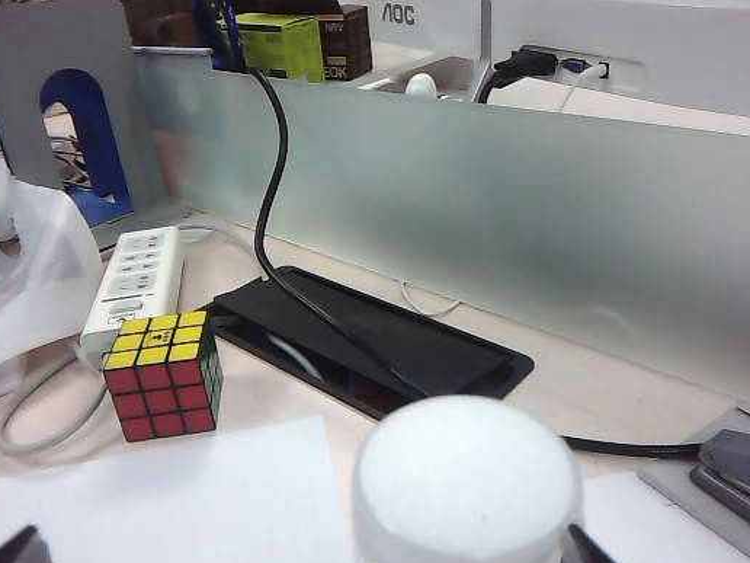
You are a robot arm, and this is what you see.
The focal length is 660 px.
If something struck the power strip on its right as seen in the photo, would the power strip move toward the edge or the middle of the frame?
The edge
Laying a cloth over one half of the frame, left or right, which half leaves the power strip covered?
Left
